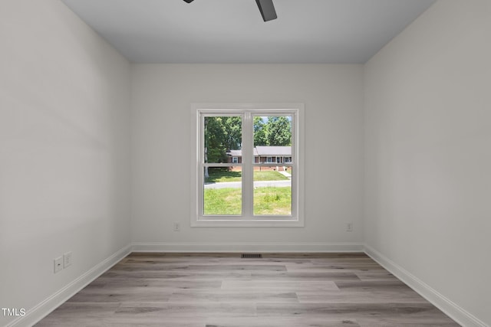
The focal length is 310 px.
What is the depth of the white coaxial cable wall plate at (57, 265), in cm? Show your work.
Opposite edges: (58, 257), (58, 271)
True size ≈ 12.0 cm
Apparent size = 271 - 257 = 14 px
Depth = focal length × true size / apparent size = 310 × 12.0 / 14 = 265.7 cm
